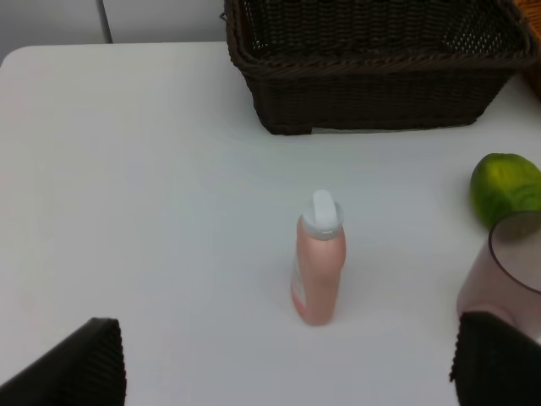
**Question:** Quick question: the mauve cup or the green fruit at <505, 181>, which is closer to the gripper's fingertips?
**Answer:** the mauve cup

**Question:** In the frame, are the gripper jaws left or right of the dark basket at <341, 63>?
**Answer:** left

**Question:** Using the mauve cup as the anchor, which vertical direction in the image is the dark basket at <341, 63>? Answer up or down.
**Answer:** up

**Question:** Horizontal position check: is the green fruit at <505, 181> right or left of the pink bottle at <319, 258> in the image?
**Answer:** right

